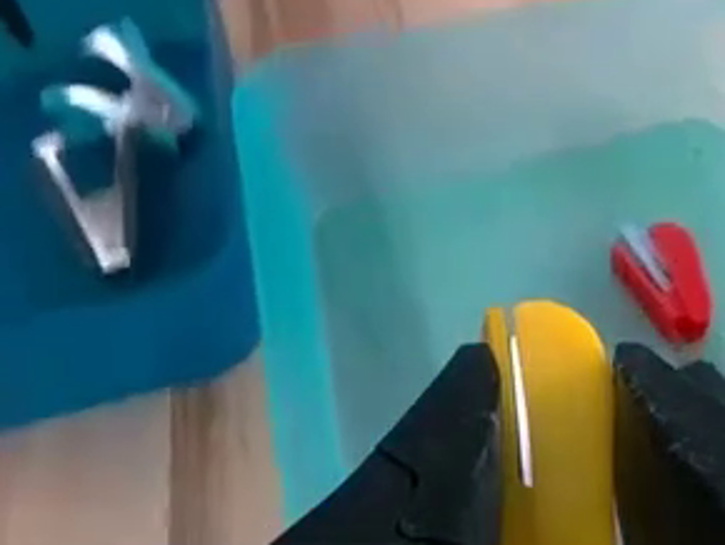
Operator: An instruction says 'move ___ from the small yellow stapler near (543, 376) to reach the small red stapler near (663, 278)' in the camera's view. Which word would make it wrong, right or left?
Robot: left
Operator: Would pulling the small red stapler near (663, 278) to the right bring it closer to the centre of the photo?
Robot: no
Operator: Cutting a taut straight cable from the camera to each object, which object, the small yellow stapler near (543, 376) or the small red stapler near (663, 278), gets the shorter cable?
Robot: the small yellow stapler
